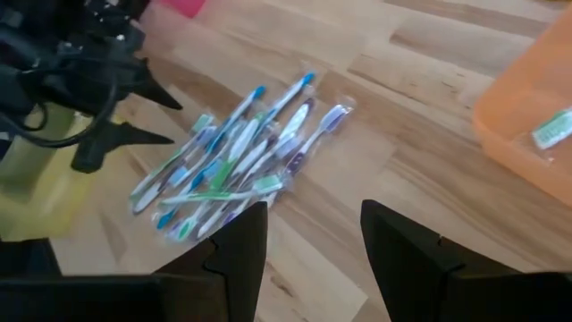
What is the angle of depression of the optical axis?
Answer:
57°
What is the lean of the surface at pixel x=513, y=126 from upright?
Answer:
85°
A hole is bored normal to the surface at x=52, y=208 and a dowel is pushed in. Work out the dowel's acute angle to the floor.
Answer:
13°
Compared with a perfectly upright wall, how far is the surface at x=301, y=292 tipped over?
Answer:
90°
